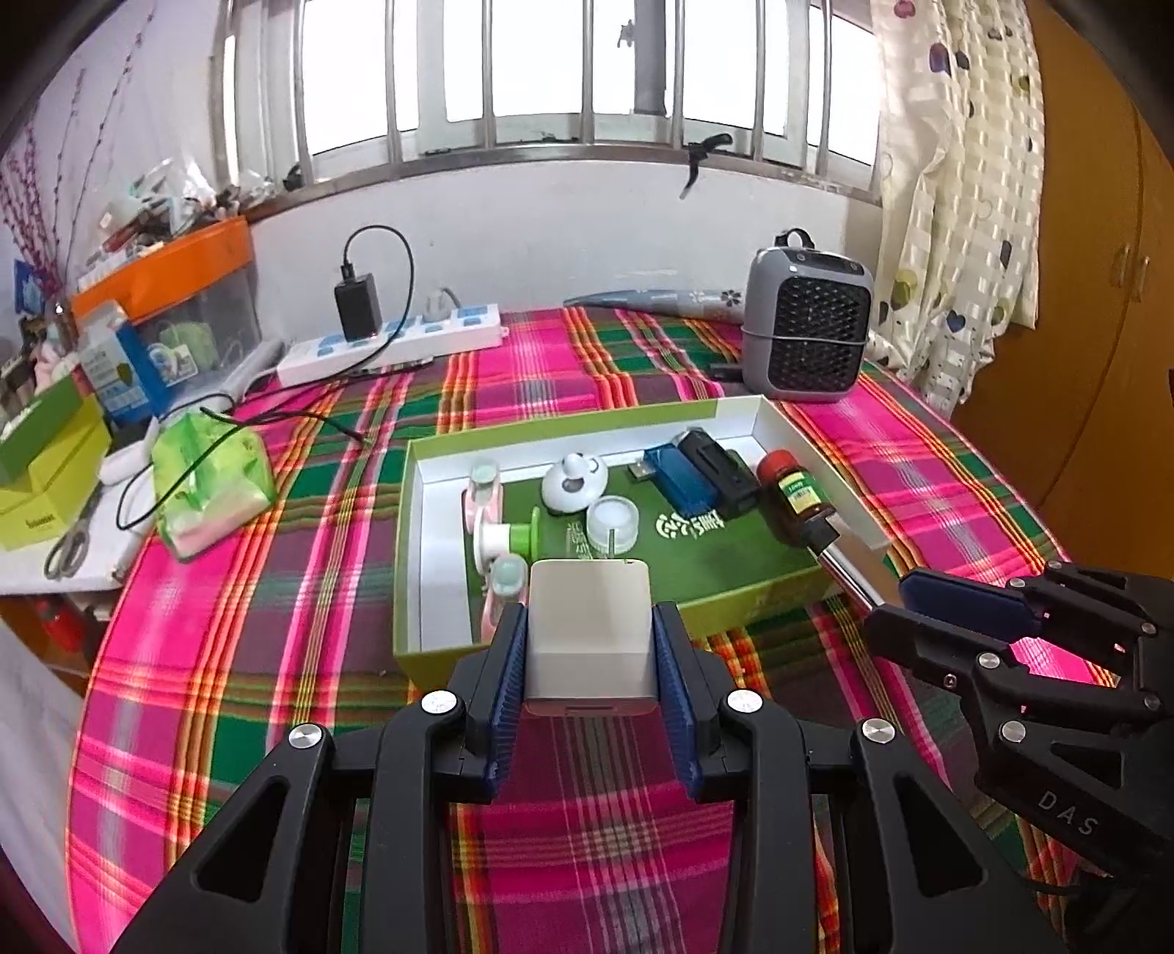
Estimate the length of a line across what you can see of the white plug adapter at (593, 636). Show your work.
Real size ≈ 3.1 cm
Opposite edges: (527, 638), (653, 636)
Apparent size = √((653 − 527)² + (638 − 636)²) = 126 px
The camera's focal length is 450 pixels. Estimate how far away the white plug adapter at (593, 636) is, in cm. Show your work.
Depth = focal length × real size / apparent size = 450 × 3.1 / 126 = 11.1 cm
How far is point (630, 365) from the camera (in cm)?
40.9
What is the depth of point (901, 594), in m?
0.133
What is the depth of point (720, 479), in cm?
25.3
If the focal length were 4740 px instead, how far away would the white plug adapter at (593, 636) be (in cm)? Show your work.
Depth = focal length × real size / apparent size = 4740 × 3.1 / 126 = 116.6 cm
